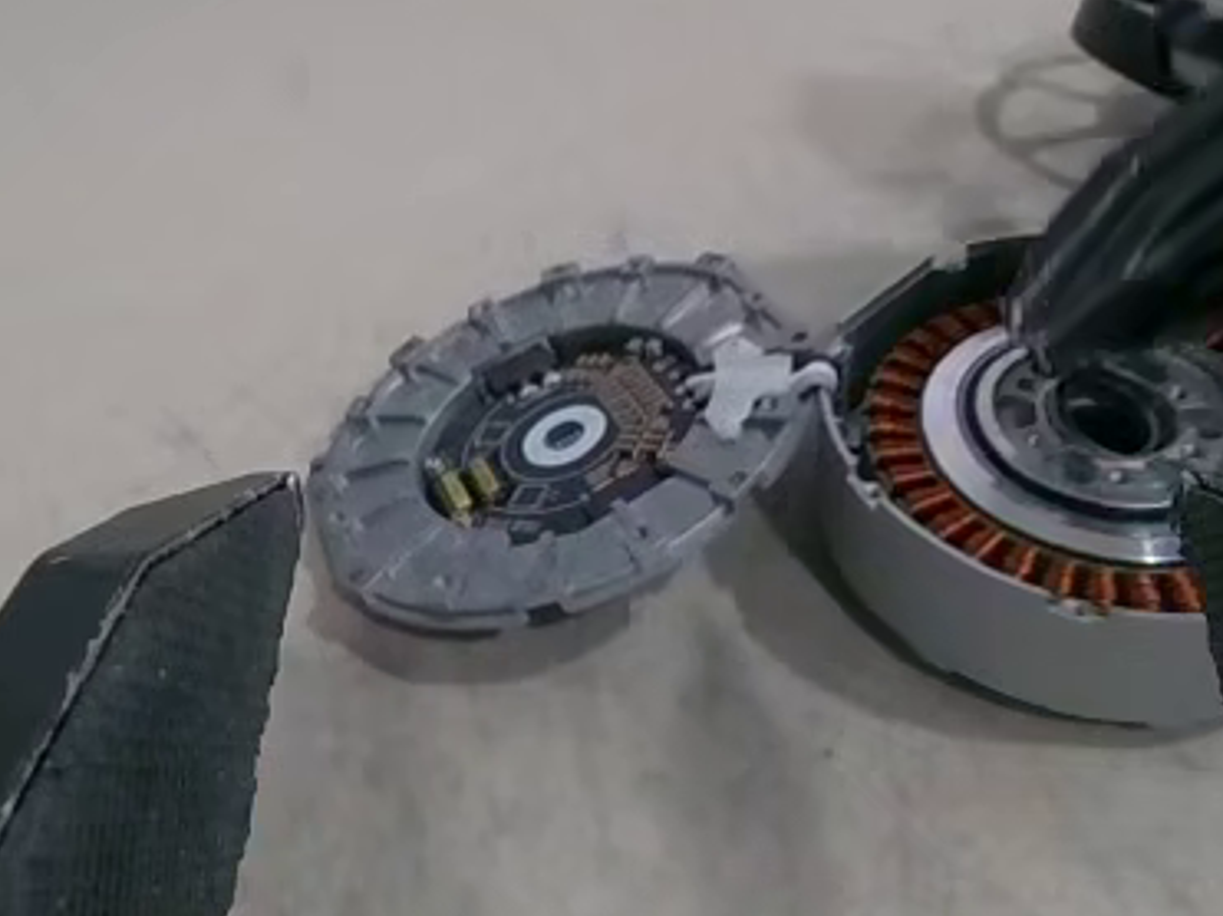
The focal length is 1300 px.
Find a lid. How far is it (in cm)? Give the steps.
Position in the image: (542, 453)
Endpoints: (330, 562), (796, 329)
Size in the image = √((796 - 330)² + (562 - 329)²) = 521 px
Real size ≈ 8.7 cm
Distance = focal length · real size / size in the image = 1300 · 8.7 / 521 = 21.7 cm
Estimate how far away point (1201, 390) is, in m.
0.21
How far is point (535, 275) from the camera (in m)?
0.29
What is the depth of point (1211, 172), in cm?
19.8
